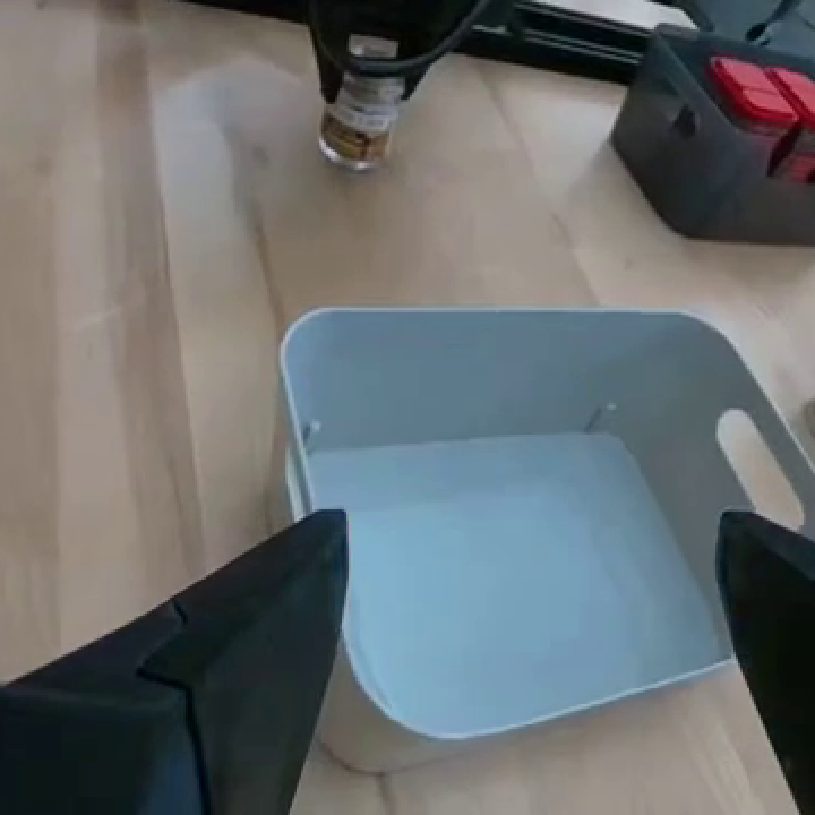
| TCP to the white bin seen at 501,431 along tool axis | 21.6cm |
